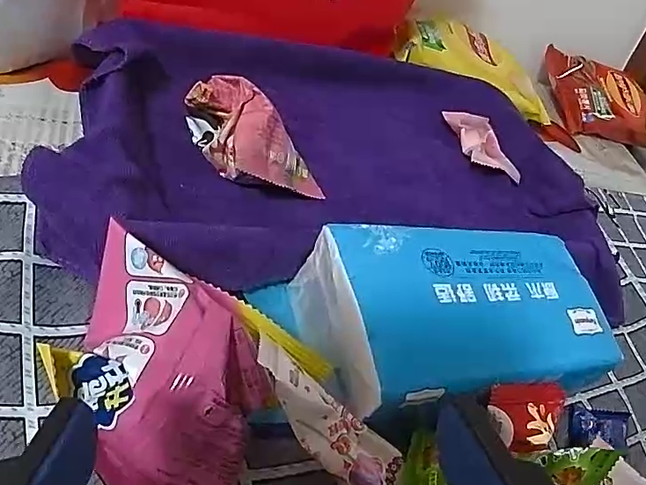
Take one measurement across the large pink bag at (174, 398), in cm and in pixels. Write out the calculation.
Actual size ≈ 6.4 cm
Opposite edges: (71, 373), (247, 417)
Apparent size = sqrt((247 - 71)^2 + (417 - 373)^2) = 181 px
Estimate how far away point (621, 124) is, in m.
0.544
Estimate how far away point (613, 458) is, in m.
0.159
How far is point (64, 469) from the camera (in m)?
0.092
